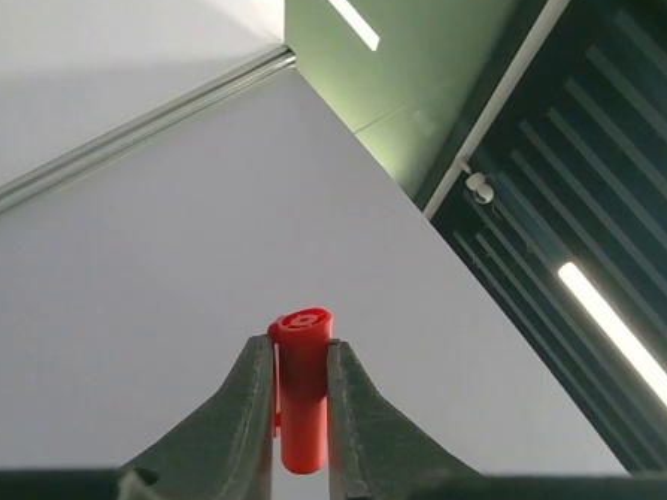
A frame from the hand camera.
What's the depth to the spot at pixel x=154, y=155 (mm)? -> 1011 millimetres
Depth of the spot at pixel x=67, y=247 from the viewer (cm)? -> 93.5 centimetres
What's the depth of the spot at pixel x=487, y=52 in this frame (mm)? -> 2506 millimetres
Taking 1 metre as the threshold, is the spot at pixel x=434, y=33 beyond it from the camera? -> Yes
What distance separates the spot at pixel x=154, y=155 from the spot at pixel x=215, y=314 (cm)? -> 27.9 centimetres
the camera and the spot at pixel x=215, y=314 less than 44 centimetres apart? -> No
